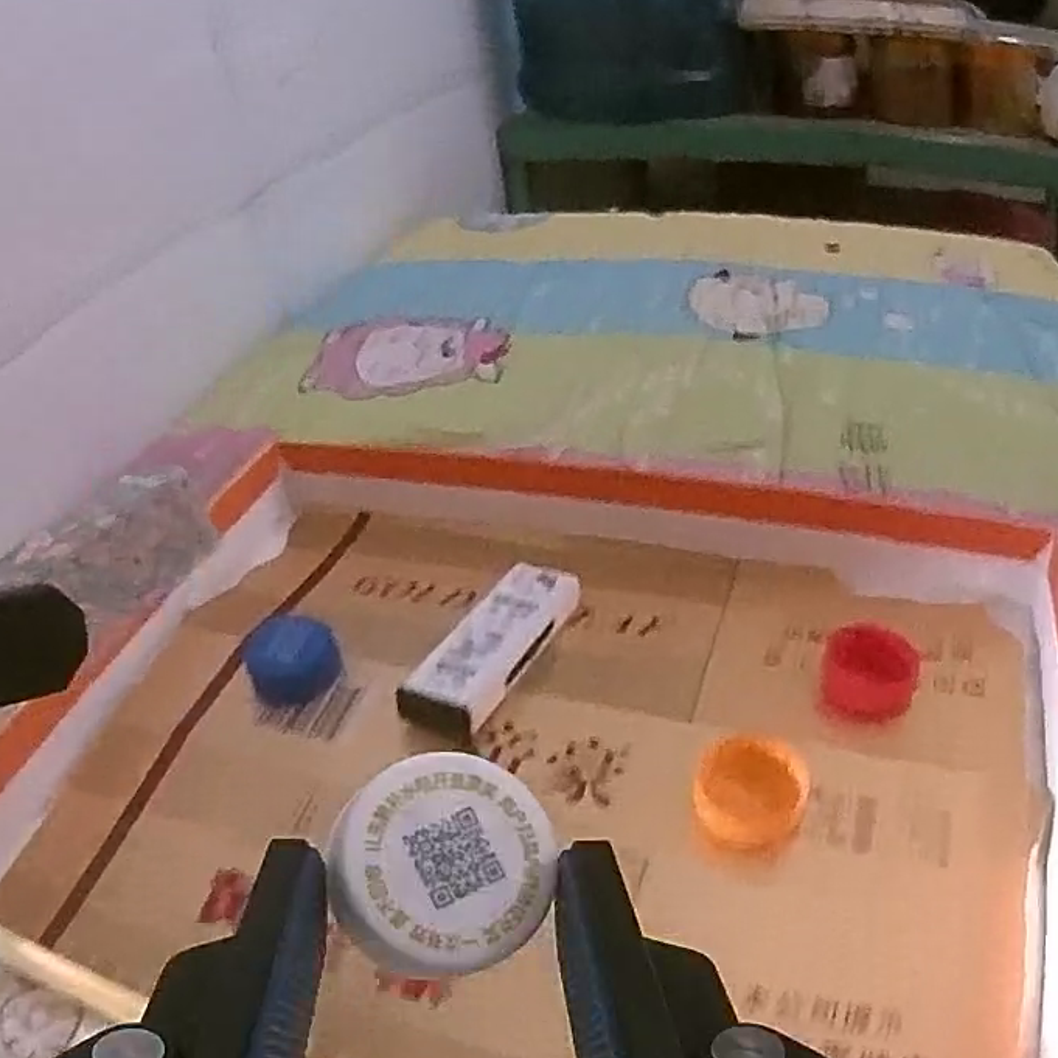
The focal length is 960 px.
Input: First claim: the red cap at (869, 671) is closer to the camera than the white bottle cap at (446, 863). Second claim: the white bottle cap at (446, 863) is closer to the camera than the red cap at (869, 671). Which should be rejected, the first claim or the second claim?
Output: the first claim
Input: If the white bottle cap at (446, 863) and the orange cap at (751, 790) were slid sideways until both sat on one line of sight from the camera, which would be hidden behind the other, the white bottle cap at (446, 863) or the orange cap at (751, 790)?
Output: the orange cap
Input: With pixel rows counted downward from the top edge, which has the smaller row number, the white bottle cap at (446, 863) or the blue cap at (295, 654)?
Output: the blue cap
